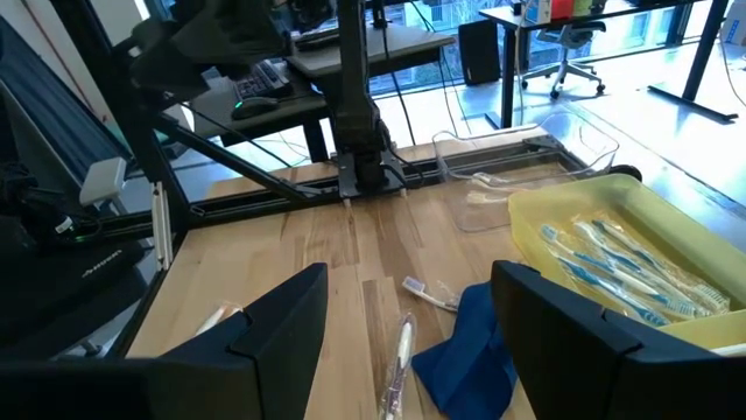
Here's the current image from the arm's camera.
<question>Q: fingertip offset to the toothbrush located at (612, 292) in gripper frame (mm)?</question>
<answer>right: 253 mm, down: 181 mm and forward: 271 mm</answer>
